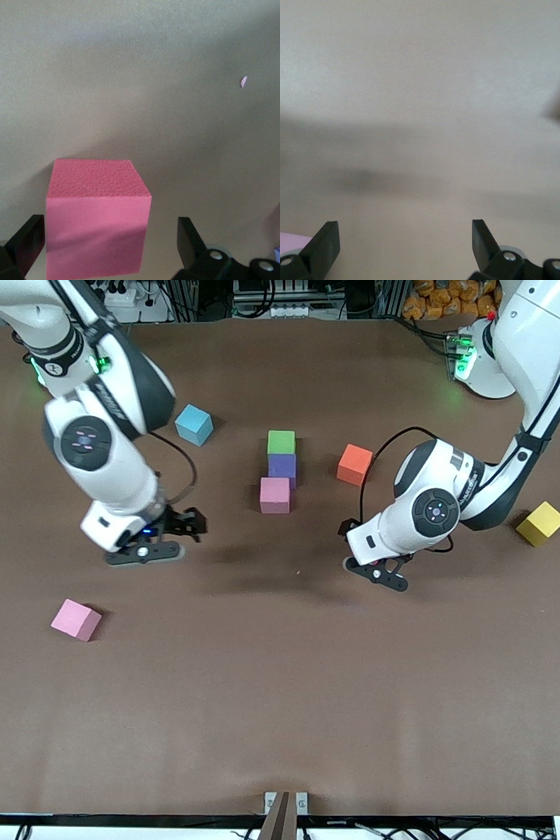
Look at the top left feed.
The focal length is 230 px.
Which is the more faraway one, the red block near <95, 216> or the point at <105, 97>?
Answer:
The point at <105, 97>, I'd say.
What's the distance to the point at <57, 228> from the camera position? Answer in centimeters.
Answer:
It's roughly 12.3 cm from the lens.
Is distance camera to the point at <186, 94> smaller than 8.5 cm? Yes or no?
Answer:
no
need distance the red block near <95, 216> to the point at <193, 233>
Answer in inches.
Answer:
My estimate is 2.2 in.
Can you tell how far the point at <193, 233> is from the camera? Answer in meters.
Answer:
Somewhere near 0.129 m.
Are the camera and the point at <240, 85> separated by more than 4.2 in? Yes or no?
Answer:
yes
